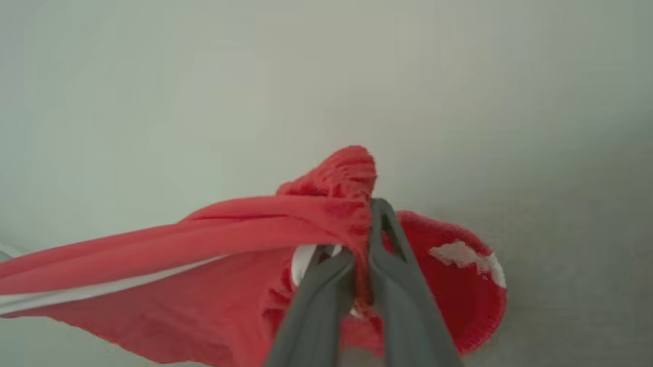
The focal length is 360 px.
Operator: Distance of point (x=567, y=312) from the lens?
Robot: about 7.6 inches
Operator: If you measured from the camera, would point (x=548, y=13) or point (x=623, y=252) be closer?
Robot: point (x=623, y=252)
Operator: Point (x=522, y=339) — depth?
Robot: about 8.0 inches
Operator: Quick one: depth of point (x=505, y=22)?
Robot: about 11.9 inches
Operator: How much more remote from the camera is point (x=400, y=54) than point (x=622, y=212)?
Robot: about 5.5 inches
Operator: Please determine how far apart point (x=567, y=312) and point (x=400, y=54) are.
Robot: about 10.2 inches
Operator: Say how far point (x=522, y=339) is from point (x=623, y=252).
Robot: about 3.0 inches
